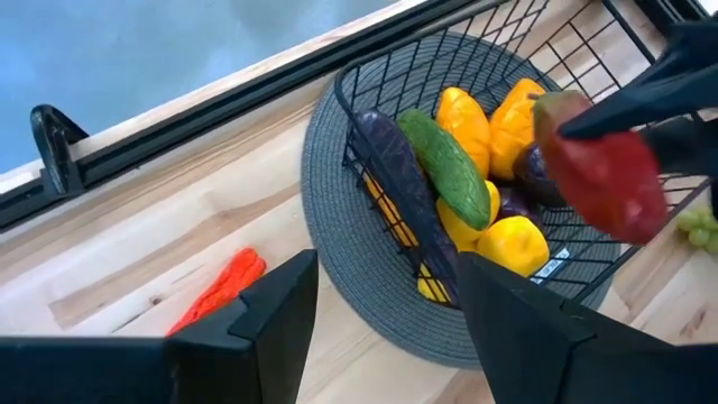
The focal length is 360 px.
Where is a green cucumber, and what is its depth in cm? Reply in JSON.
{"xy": [447, 163], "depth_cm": 28.4}
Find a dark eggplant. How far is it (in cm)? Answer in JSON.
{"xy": [534, 181], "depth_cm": 32.0}
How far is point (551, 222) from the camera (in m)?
0.399
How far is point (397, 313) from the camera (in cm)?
33.8
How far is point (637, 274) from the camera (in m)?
0.410
